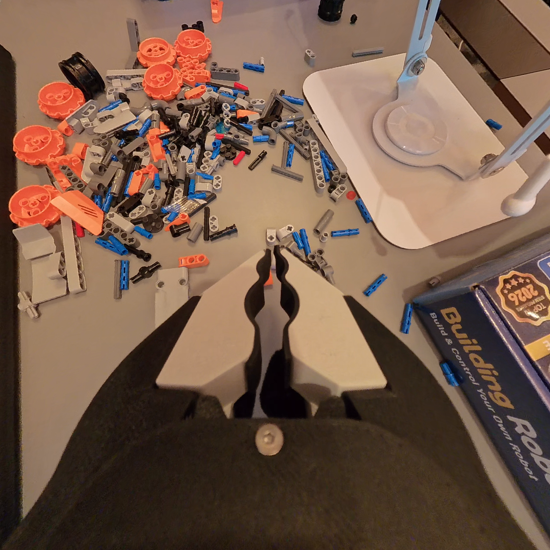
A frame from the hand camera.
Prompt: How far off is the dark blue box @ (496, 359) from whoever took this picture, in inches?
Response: ~5.4 inches

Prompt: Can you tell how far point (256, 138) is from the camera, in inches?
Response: ~9.1 inches

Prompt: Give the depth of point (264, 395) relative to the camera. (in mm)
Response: ~168 millimetres

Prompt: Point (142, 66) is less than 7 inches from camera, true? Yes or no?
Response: no

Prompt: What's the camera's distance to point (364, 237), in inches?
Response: ~8.3 inches

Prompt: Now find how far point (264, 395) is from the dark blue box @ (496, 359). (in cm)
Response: ~14.1 centimetres

